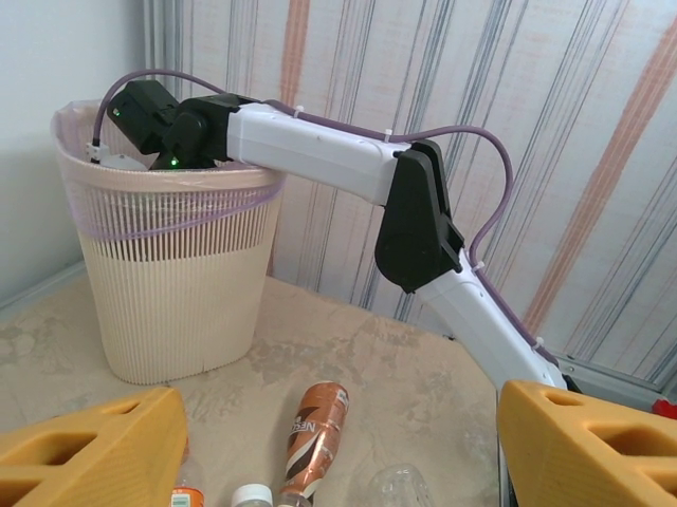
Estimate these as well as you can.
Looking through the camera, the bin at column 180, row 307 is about 478 millimeters away.
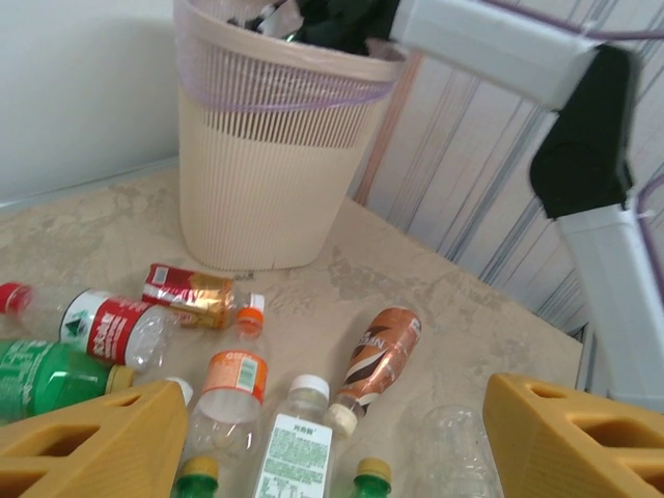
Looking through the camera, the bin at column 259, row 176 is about 450 millimeters away.
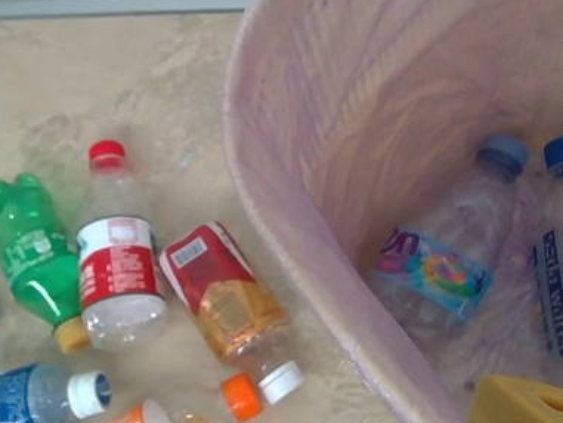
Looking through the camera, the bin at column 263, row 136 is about 188 millimeters away.
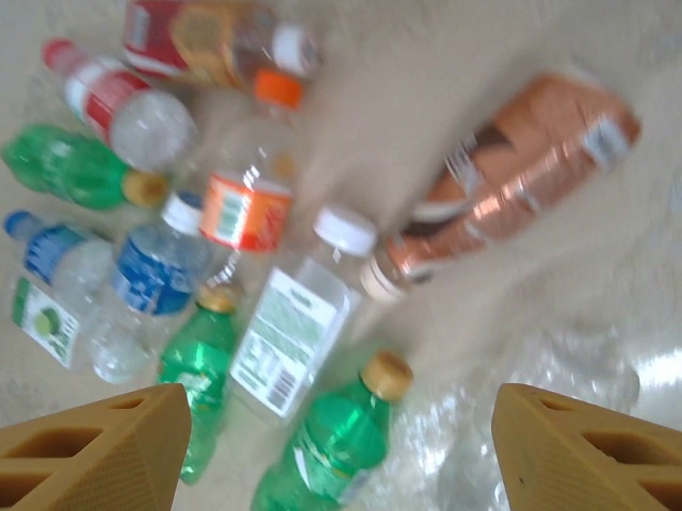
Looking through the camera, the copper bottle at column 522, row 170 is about 197 millimeters away.
